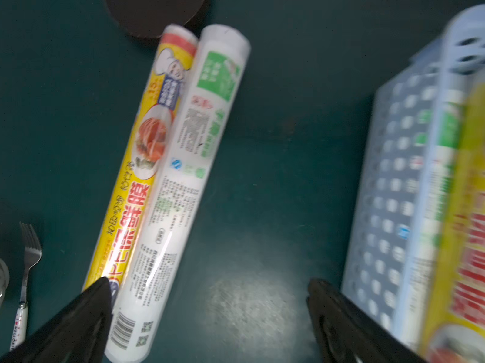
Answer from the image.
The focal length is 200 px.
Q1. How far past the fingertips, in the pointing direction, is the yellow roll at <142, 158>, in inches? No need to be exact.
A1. 4

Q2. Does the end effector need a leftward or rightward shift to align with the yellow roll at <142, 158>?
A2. left

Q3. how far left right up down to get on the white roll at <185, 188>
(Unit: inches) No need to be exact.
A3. left by 1, up by 0

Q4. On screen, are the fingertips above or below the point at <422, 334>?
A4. above

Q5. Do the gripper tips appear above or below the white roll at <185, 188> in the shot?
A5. below

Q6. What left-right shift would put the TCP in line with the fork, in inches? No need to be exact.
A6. left by 9

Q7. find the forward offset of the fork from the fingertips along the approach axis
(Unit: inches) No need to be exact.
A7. 4

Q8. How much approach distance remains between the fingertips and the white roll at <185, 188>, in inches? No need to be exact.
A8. 4

